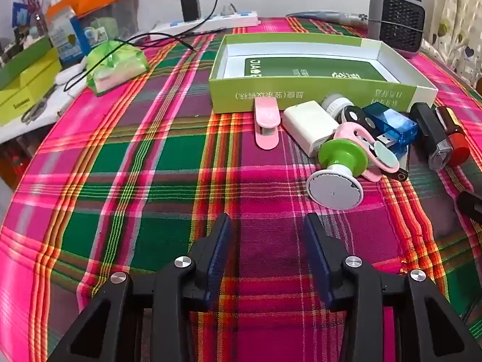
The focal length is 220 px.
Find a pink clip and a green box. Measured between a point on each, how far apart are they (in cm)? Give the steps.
Pink clip: pixel (267, 115), depth: about 15.8 cm
Green box: pixel (235, 87), depth: about 17.6 cm
Difference in the image plane: about 3.9 cm
Depth difference = 17.6 - 15.8 = 1.8 cm
Straight-line distance = sqrt(difference in the image plane^2 + depth difference^2) = sqrt(3.9^2 + 1.8^2) = 4.3 cm
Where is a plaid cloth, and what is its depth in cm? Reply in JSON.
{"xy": [139, 167], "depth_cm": 15.7}
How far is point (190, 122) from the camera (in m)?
0.19
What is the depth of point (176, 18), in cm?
57.3
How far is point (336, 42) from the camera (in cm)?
27.7
